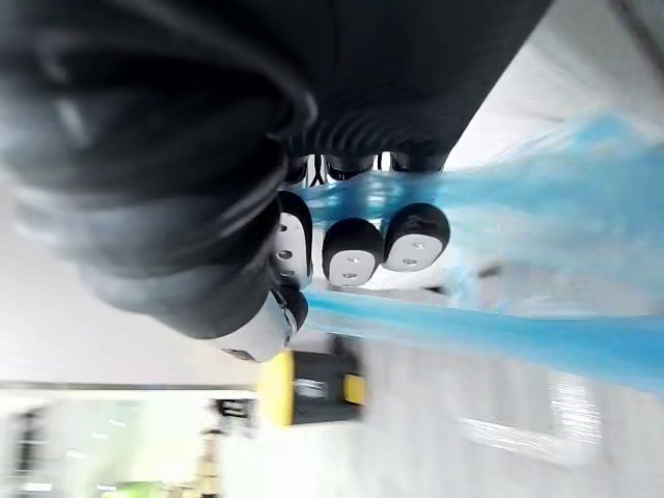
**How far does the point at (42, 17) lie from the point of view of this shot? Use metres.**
Approximately 0.032 meters.

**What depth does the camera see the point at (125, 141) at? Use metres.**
Looks like 0.043 meters.

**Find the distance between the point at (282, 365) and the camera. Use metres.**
The depth is 1.322 meters.

